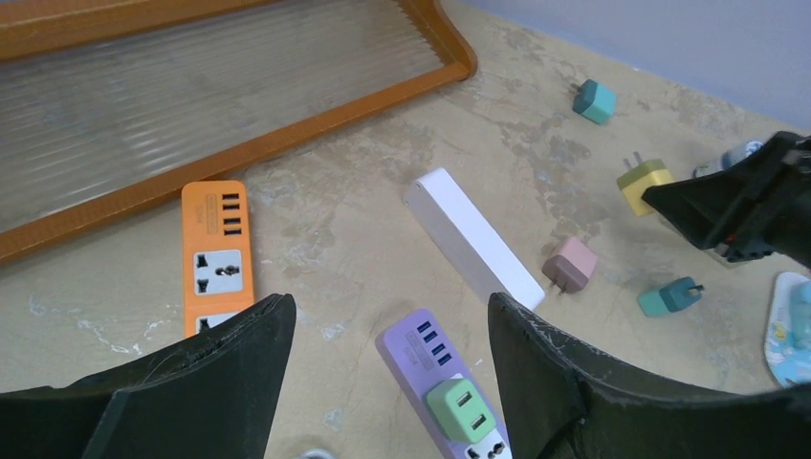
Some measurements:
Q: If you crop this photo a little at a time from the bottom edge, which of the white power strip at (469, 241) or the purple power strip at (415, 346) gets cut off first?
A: the purple power strip
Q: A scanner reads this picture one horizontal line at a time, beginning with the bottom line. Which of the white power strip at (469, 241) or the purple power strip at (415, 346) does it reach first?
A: the purple power strip
